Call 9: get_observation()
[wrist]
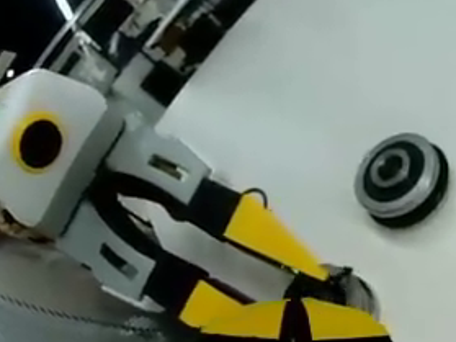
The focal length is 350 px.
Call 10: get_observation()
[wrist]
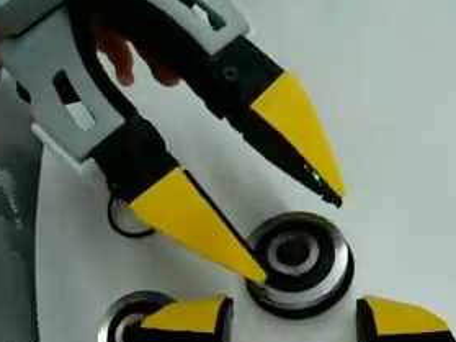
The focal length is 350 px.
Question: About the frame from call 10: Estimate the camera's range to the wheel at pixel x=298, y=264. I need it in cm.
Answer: Approximately 12.2 centimetres

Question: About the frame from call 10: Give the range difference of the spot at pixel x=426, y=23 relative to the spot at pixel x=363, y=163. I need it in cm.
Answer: Approximately 8.2 centimetres

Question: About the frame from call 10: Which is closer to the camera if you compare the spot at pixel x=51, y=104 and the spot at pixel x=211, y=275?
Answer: The spot at pixel x=51, y=104

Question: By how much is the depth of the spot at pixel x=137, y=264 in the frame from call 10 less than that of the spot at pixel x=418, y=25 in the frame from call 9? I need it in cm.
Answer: 3.8 centimetres

